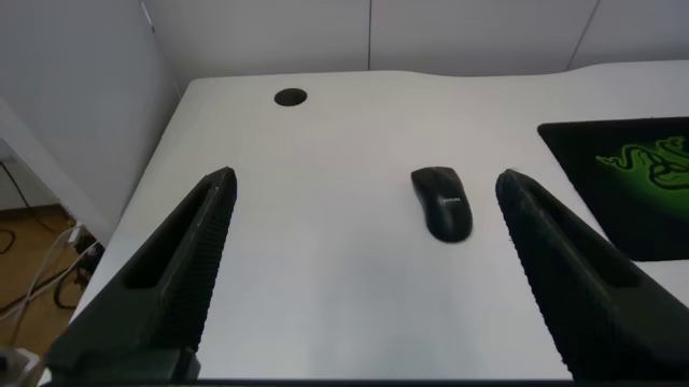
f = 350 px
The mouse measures 0.051 m across.
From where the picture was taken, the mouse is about 0.424 m away.
